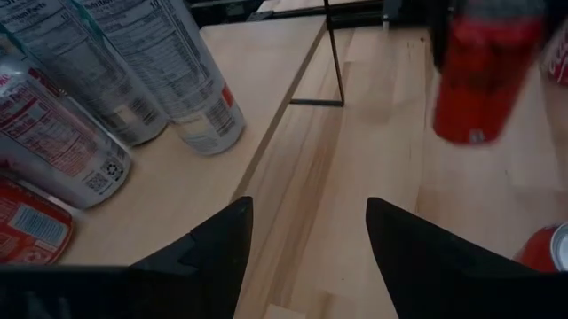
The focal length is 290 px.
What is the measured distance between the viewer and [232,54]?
13.83 inches

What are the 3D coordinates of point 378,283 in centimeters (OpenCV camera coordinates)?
(9.2, 12.2, 28.6)

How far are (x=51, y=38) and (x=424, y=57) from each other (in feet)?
1.607

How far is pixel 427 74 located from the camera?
447 millimetres

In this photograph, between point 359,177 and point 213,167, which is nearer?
point 213,167

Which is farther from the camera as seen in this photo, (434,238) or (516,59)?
(516,59)

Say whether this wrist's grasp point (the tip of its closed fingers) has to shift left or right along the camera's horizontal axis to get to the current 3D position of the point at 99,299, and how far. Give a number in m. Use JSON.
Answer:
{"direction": "left", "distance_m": 0.033}

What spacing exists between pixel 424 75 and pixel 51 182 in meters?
0.481

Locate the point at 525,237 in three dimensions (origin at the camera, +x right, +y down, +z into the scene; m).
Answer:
(0.232, 0.072, 0.275)

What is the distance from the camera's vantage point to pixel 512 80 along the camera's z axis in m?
0.224

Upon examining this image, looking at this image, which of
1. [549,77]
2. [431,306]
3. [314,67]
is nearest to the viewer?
[431,306]

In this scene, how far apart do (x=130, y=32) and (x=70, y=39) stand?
84 mm

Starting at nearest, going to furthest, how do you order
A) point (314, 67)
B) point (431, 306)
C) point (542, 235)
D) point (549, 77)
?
point (431, 306)
point (542, 235)
point (549, 77)
point (314, 67)

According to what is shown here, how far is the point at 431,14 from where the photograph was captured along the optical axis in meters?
0.241

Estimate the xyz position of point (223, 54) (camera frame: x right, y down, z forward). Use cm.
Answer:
(-7.9, -13.5, 35.9)

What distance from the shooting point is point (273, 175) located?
40.8cm

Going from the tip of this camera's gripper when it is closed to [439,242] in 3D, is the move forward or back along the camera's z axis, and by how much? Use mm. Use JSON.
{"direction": "back", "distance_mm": 40}

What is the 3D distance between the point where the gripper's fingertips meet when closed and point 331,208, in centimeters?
24.9

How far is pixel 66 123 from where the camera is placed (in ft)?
0.645

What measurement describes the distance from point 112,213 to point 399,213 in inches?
9.26

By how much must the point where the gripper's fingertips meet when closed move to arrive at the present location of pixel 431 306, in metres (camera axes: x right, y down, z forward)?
(0.025, 0.015, -0.042)

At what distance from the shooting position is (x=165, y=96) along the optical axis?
0.194 m

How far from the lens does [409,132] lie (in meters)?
0.389

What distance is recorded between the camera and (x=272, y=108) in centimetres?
26.7

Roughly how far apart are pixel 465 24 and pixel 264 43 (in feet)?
0.694

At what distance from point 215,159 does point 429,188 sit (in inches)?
9.66

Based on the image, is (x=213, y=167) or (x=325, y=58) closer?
(x=213, y=167)
